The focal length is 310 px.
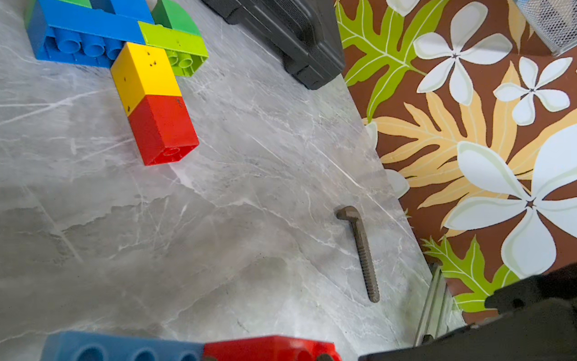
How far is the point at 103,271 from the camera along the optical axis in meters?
0.177

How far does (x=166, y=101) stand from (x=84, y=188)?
8.1 cm

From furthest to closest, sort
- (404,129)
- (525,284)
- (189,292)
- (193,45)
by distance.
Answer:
(404,129) → (193,45) → (189,292) → (525,284)

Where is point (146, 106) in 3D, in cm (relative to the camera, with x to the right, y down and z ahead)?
(-10.1, -4.8, 21.2)

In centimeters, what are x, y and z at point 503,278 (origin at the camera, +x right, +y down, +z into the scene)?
(40.9, 17.8, 61.4)

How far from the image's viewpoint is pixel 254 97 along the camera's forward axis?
1.207 feet

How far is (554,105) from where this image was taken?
20.74 inches

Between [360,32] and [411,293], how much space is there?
48.1 centimetres

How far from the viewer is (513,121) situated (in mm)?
557

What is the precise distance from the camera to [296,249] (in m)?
0.329

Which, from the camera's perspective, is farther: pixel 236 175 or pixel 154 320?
pixel 236 175

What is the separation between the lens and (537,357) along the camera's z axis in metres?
0.119

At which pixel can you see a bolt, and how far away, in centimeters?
[360, 253], 42.6 centimeters

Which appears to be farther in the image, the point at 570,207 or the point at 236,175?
the point at 570,207

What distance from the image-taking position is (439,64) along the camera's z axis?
0.596 m

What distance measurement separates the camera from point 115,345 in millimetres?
83

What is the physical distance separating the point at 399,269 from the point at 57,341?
1.689ft

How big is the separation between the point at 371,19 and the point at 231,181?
507 mm
